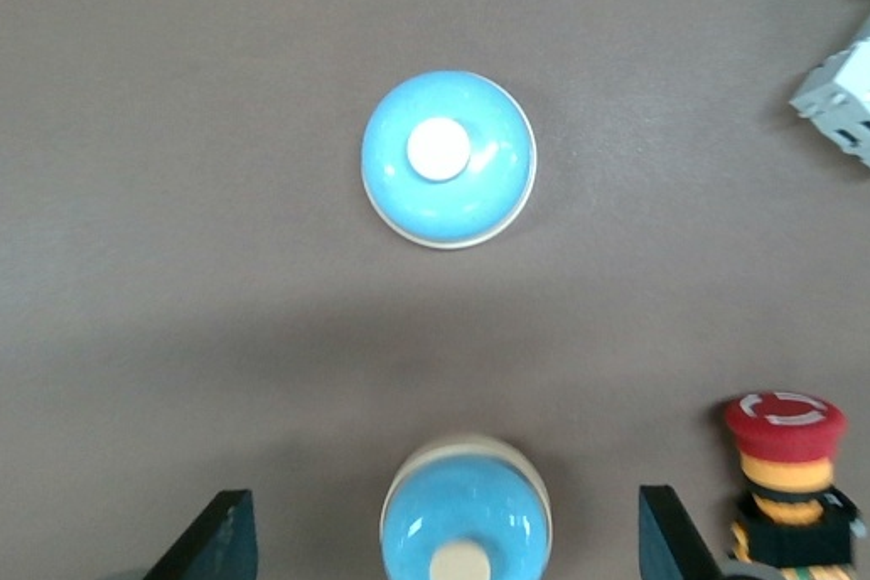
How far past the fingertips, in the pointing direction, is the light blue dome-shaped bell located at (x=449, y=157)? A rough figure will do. About 5 cm
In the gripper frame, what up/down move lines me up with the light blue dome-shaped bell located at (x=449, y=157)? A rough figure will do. 9 cm up
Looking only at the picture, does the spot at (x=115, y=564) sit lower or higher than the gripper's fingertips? Lower
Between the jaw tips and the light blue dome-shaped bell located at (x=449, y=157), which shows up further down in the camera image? The jaw tips
